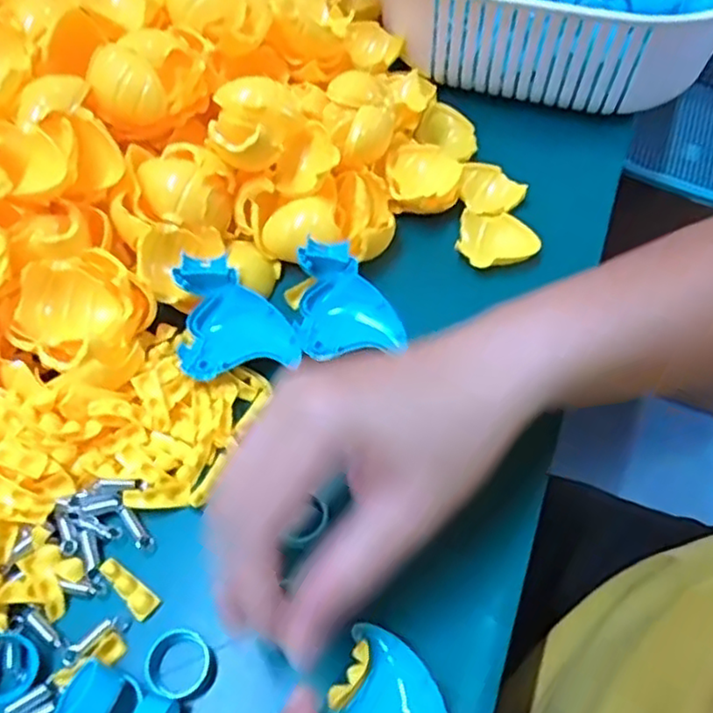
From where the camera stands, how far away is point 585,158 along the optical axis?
425mm

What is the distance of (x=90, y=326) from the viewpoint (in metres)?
0.33

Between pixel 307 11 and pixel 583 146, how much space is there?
191mm

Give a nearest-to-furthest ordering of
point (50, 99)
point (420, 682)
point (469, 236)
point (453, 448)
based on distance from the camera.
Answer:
point (453, 448), point (420, 682), point (50, 99), point (469, 236)

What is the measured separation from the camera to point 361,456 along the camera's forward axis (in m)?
0.22

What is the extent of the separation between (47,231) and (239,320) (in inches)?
3.99

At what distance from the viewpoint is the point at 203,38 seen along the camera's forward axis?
1.212 ft

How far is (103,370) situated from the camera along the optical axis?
314 millimetres

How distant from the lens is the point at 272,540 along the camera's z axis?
8.64 inches

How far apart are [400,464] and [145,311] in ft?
0.58

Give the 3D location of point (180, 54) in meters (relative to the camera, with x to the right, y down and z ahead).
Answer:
(-0.093, -0.160, 0.358)

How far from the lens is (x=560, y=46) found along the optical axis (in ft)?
1.33

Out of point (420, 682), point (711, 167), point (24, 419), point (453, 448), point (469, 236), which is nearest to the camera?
point (453, 448)

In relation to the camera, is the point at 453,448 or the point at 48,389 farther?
the point at 48,389

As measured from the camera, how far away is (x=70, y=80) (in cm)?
34.1

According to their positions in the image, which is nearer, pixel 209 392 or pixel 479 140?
pixel 209 392

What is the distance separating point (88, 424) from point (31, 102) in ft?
0.53

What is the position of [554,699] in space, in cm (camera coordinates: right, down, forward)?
(10.3, 17.9, 35.1)

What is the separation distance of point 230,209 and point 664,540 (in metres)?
0.36

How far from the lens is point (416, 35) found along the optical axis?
45.2 centimetres

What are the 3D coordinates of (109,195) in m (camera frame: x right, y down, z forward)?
(-0.126, -0.082, 0.344)

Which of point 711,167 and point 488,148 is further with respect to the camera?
point 711,167

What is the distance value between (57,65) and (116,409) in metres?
0.18
